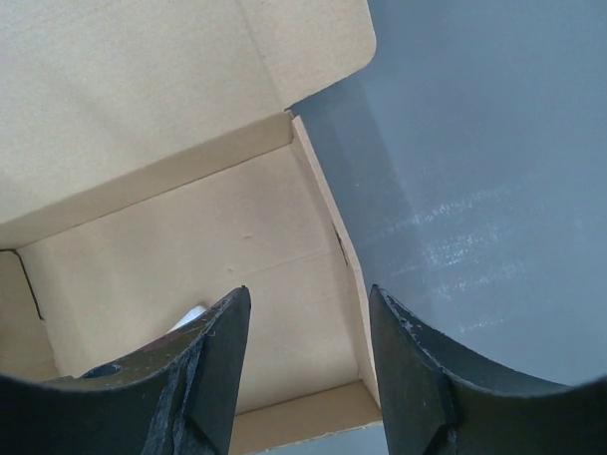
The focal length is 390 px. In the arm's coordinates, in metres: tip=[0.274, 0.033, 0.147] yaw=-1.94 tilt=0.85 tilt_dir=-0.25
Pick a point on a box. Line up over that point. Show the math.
Box: pixel (162, 182)
Where the gripper would land: (336, 264)
Gap right in the image ~ -0.115 m
Gap up in the image ~ 0.057 m
Image right, in the arm's axes = (cos(yaw), sin(yaw)) = (cos(-1.94), sin(-1.94)) = (-0.361, -0.933)
Image up, in the arm's axes = (-sin(yaw), cos(yaw)) = (0.933, -0.361)
Move = gap right * image right + gap up * image up = -0.115 * (-0.361, -0.933) + 0.057 * (0.933, -0.361) = (0.095, 0.087) m
Goal = tip + move = (0.274, 0.033) + (0.095, 0.087) = (0.369, 0.120) m
Distance to move = sqrt(0.095**2 + 0.087**2) = 0.129 m
Lined up to begin with (within 0.02 m)? 0.129 >= 0.02, so no
